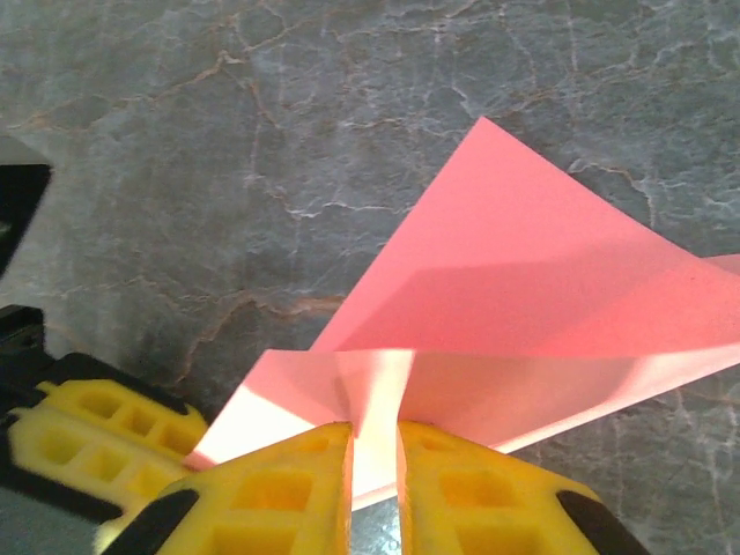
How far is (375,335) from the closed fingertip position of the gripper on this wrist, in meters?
0.04

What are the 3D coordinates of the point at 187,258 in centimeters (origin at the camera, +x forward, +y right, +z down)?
(16.5, -6.8, -0.6)

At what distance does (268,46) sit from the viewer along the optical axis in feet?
0.53

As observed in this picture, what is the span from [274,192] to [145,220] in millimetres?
64

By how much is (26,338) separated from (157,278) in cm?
4.5

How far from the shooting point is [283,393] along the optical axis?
0.316 ft

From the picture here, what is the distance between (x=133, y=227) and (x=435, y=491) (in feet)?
0.54

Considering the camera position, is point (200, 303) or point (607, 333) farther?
point (200, 303)

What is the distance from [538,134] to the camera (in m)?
0.12

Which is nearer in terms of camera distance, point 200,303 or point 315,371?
point 315,371

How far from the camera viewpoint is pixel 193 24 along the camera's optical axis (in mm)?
182

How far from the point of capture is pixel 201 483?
0.216 ft

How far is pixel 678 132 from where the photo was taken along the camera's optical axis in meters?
0.10

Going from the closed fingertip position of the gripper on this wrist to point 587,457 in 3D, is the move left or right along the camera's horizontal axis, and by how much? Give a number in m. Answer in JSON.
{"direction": "right", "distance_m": 0.048}

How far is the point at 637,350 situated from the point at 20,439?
0.14 metres

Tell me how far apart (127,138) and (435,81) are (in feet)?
0.45

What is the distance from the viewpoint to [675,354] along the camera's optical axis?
90 millimetres

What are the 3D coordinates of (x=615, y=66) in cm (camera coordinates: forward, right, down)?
(11.0, 5.9, -5.1)

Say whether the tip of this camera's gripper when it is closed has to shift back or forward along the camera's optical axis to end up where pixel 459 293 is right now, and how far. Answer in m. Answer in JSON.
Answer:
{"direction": "forward", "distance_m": 0.020}

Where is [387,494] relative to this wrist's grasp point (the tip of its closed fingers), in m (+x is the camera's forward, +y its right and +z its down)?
(0.021, 0.003, 0.021)

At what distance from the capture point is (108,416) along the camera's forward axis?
128 mm

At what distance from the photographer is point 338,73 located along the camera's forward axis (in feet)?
0.48

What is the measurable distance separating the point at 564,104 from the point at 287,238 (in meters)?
0.09

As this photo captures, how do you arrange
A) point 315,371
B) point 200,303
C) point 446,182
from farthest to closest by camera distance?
point 200,303 → point 446,182 → point 315,371

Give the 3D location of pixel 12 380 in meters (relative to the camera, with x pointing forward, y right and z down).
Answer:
(0.115, -0.093, 0.028)

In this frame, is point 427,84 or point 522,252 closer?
point 522,252

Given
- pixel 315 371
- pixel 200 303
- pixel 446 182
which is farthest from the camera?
pixel 200 303
